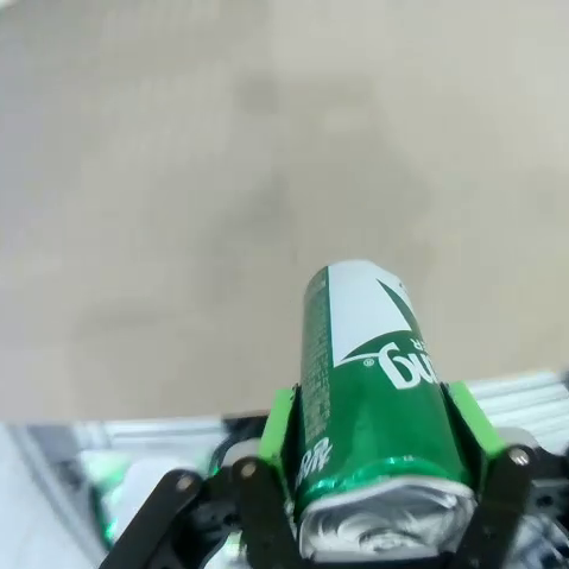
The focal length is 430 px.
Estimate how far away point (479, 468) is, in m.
0.105
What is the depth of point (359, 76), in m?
0.241
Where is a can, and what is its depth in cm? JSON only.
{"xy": [383, 486], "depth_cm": 9.6}
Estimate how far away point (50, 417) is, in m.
0.307
